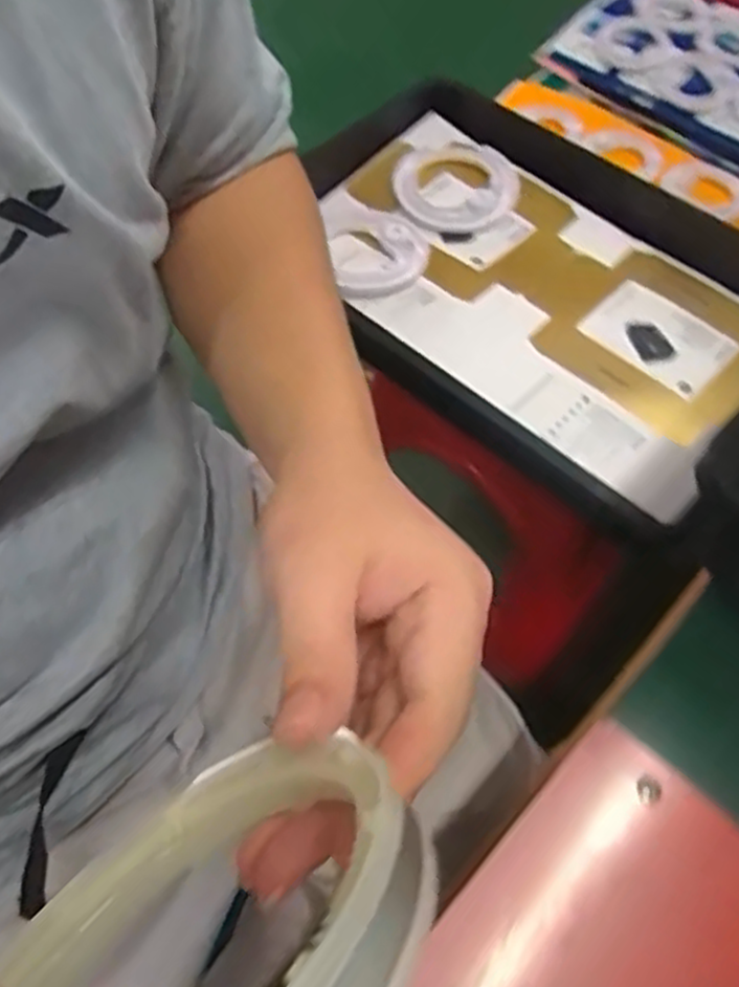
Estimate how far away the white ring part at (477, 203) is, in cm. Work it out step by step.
Edge pixels: (392, 189), (519, 189)
Physical size ≈ 14.4 cm
Apparent size = 519 − 392 = 127 px
Focal length ≈ 780 px
Distance = focal length × physical size ÷ apparent size = 780 × 14.4 ÷ 127 = 88.4 cm
